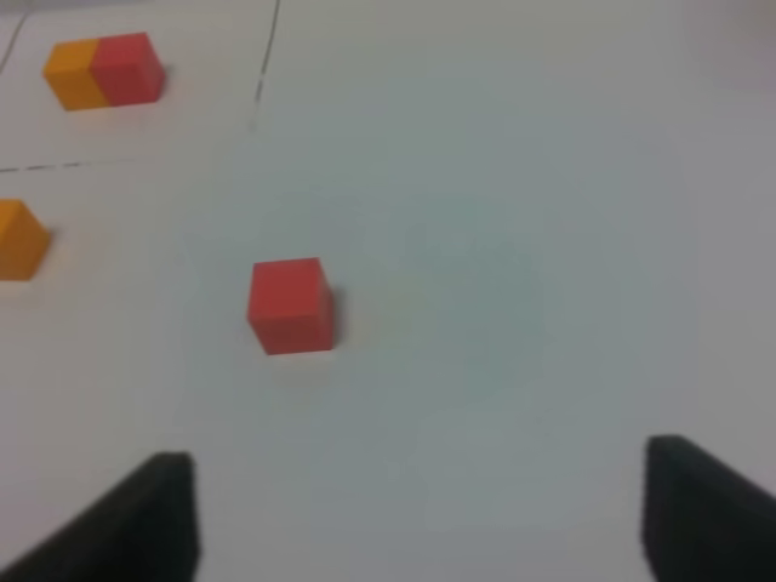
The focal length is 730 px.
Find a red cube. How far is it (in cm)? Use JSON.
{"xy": [292, 302], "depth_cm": 38.4}
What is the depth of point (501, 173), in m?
0.480
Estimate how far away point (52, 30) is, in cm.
66.3
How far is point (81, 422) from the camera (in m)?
0.402
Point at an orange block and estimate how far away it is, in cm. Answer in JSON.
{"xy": [26, 239], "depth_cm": 47.3}
